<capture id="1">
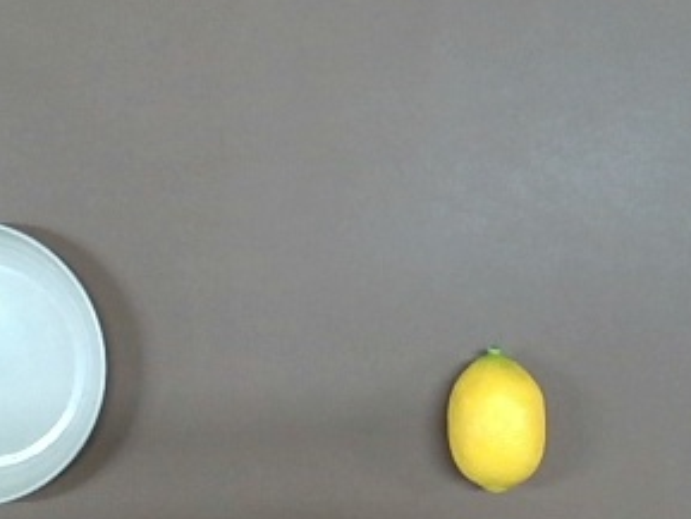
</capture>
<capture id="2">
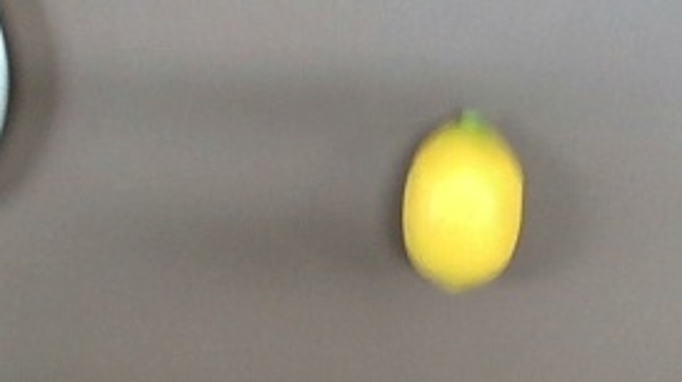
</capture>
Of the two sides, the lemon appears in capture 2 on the right.
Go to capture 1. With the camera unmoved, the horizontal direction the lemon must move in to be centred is left.
